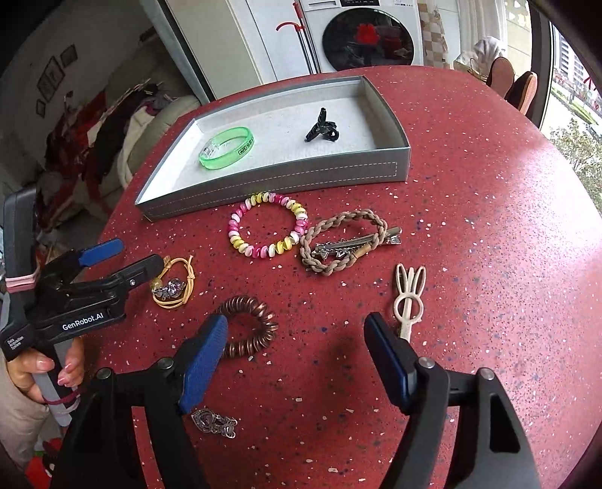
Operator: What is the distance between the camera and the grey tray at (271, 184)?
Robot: Approx. 195mm.
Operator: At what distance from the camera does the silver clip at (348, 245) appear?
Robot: Approx. 155mm.
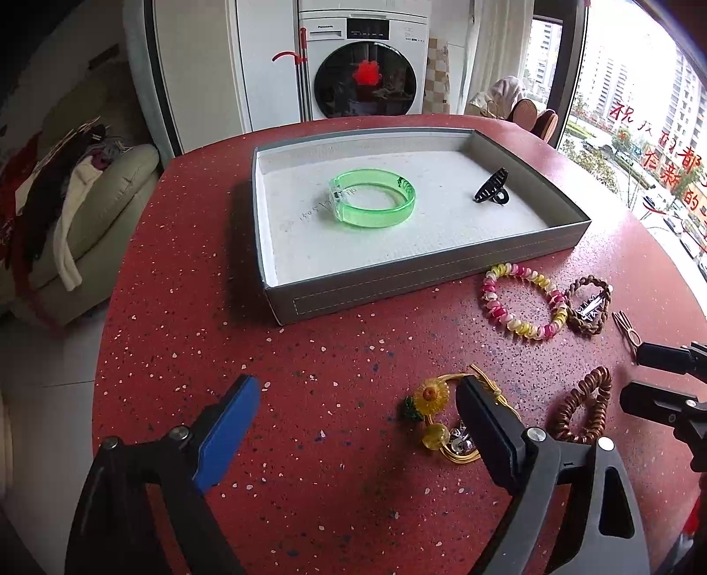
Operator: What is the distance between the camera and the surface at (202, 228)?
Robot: Approx. 224mm.
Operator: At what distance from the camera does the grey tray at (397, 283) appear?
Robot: Approx. 159mm.
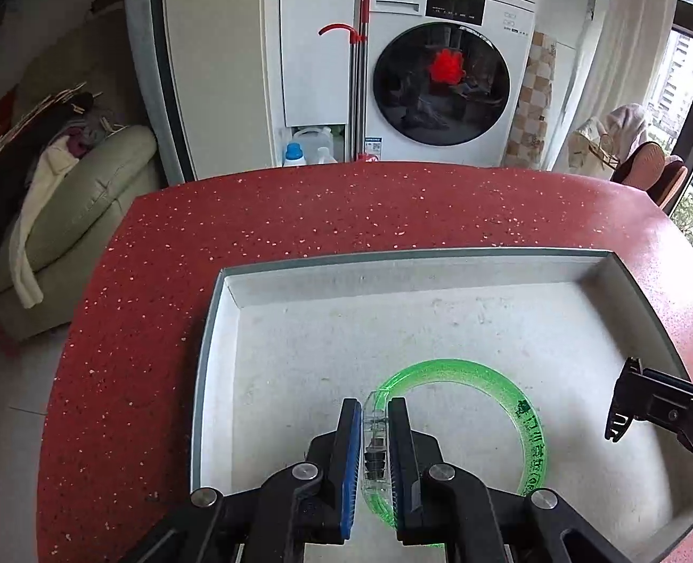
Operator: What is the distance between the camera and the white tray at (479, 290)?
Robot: Approx. 214mm.
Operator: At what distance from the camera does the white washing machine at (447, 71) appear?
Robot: Approx. 935mm.
